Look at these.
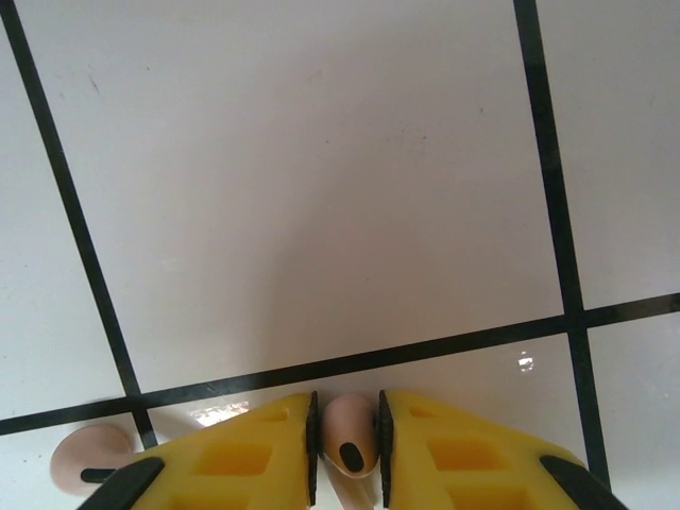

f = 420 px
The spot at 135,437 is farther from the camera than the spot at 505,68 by 2.1 cm.
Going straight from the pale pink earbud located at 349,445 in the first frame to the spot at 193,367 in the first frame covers 3.9 cm.
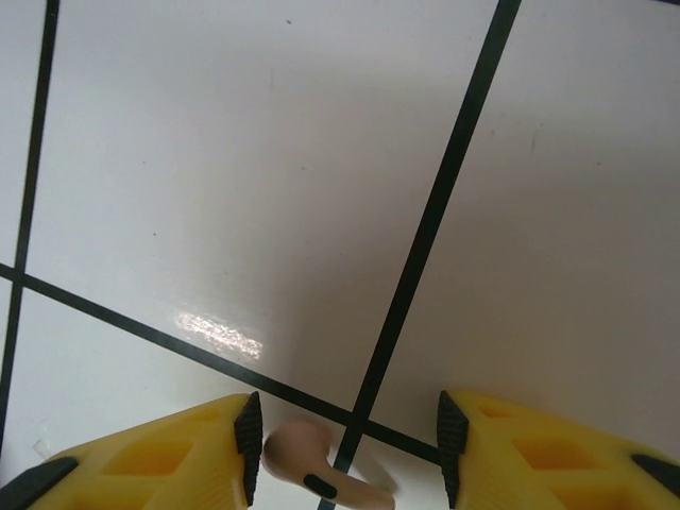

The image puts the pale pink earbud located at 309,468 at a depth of 9.2 cm.
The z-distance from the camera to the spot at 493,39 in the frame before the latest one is 7.8 cm.
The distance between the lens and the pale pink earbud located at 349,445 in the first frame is 8.7 cm.
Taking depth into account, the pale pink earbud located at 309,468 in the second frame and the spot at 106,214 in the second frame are 7.8 cm apart.
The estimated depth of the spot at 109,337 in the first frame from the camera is 9.6 cm.
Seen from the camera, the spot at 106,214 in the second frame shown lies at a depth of 10.4 cm.
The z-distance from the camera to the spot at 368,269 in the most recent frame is 9.1 cm.
